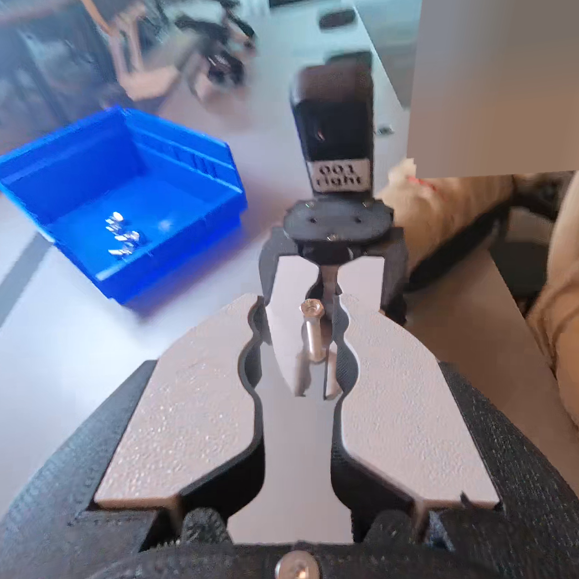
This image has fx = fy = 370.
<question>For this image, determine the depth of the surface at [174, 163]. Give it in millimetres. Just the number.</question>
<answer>561</answer>
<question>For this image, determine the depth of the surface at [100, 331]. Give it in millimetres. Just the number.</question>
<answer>411</answer>
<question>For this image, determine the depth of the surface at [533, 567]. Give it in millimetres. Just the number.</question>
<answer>50</answer>
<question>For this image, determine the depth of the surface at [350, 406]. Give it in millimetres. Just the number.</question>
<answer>79</answer>
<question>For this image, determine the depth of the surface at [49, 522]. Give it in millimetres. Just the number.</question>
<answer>57</answer>
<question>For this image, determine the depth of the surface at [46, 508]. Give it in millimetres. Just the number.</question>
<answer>59</answer>
